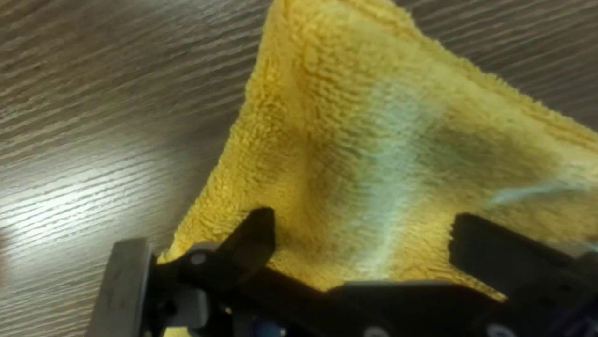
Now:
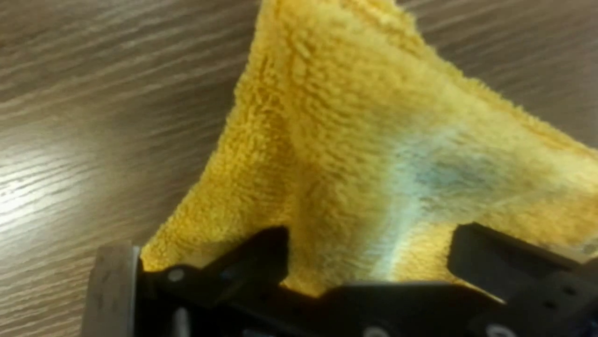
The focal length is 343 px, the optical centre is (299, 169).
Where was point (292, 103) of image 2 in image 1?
moved
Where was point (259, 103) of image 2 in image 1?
moved
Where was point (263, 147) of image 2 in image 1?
moved
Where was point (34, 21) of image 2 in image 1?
out of view
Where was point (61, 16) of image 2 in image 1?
out of view
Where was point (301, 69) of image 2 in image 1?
moved
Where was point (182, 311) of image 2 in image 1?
on the gripper
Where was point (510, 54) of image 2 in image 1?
out of view
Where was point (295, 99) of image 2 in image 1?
moved
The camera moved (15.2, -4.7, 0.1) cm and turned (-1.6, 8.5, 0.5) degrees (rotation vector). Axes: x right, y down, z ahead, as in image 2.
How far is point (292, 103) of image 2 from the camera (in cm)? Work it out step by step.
Match in image 1: it moved, so can't triangulate
Depth ≈ 11.7 cm
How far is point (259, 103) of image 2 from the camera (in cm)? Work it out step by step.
Match in image 1: it moved, so can't triangulate
Depth ≈ 11.9 cm
